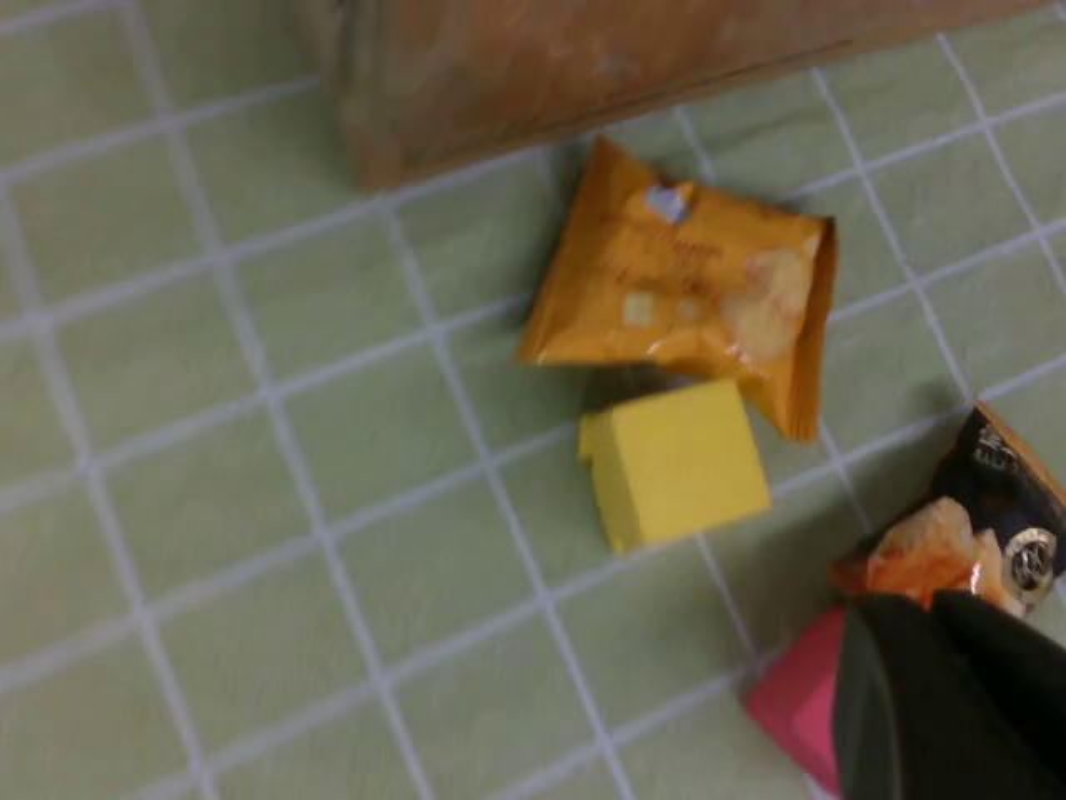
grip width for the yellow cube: 4.4 cm
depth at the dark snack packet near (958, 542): 27.4 cm
